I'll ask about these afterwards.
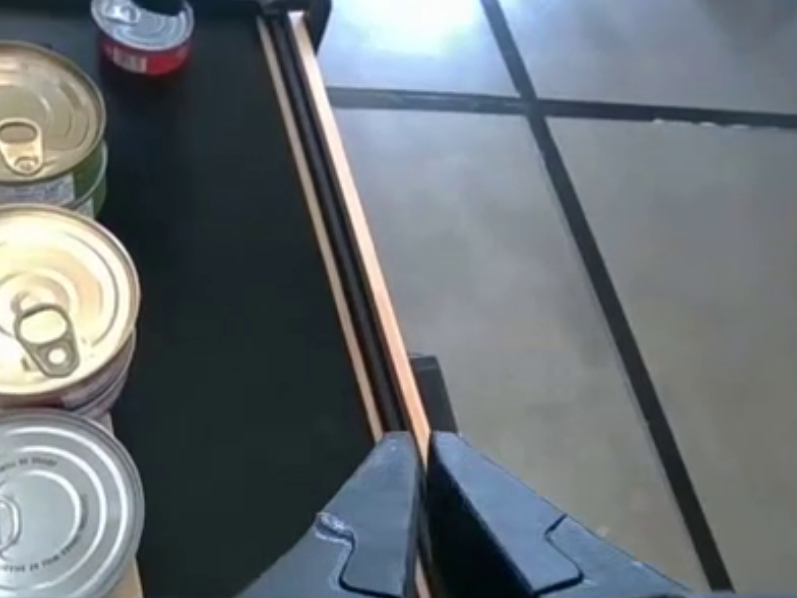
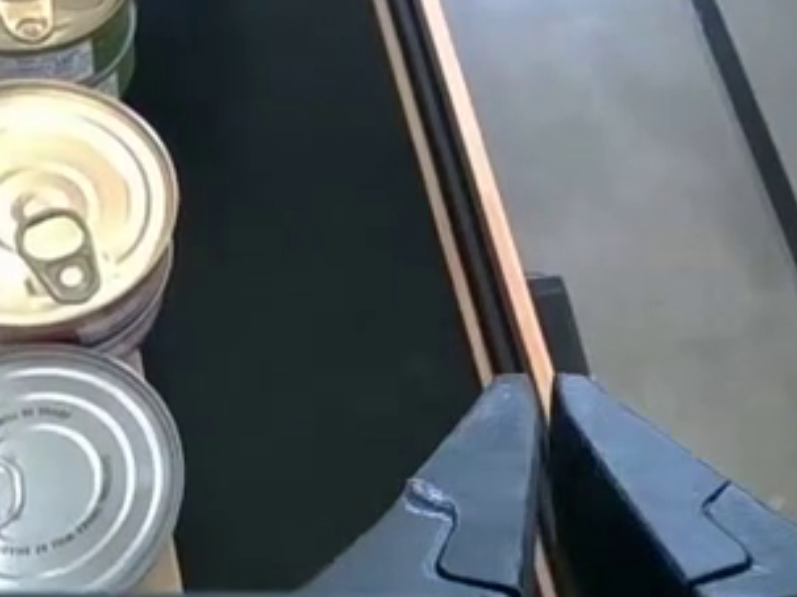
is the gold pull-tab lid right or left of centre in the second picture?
left
